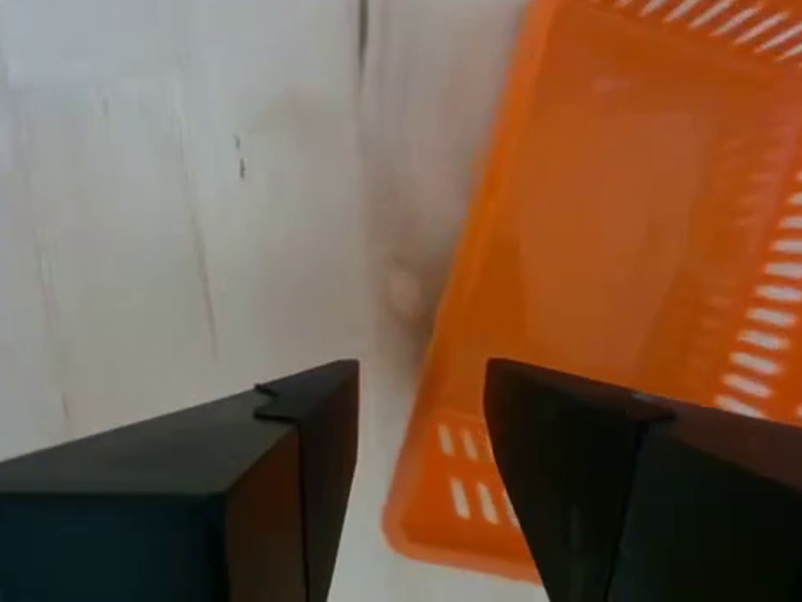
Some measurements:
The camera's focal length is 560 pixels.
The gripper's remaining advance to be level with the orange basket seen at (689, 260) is 6.7 centimeters.
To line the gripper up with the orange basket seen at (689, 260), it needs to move 8.6 centimeters to the right.
